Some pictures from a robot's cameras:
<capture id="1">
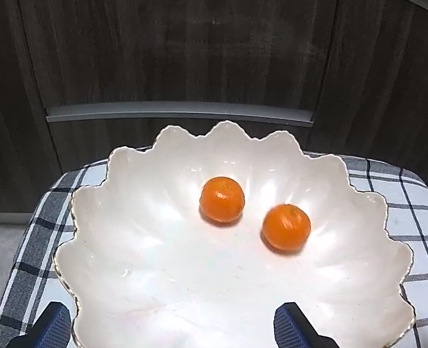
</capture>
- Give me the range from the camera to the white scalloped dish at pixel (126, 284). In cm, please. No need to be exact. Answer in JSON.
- {"value_cm": 23}
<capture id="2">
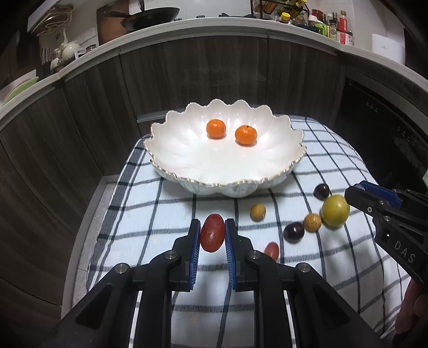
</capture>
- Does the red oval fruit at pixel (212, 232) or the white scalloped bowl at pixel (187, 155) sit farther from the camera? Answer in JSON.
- {"value": "white scalloped bowl"}
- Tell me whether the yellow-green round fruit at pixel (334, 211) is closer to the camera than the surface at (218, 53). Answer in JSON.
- {"value": true}
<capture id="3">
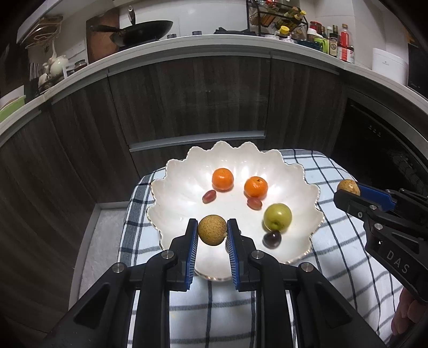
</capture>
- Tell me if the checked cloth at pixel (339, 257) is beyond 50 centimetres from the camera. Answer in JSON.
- {"value": false}
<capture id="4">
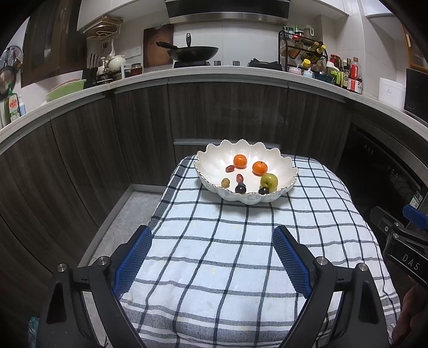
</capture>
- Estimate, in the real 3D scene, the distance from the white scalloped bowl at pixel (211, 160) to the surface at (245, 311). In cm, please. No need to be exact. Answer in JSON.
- {"value_cm": 41}
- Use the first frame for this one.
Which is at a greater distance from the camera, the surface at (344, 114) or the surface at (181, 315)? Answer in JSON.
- {"value": "surface at (344, 114)"}
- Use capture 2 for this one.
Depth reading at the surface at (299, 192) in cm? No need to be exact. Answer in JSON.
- {"value_cm": 25}
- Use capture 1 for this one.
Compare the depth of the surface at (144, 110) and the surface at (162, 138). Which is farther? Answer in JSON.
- {"value": "surface at (144, 110)"}
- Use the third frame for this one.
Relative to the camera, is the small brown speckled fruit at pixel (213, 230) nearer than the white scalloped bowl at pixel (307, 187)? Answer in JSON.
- {"value": true}
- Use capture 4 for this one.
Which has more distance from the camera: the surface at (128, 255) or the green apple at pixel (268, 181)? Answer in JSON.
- {"value": "green apple at pixel (268, 181)"}
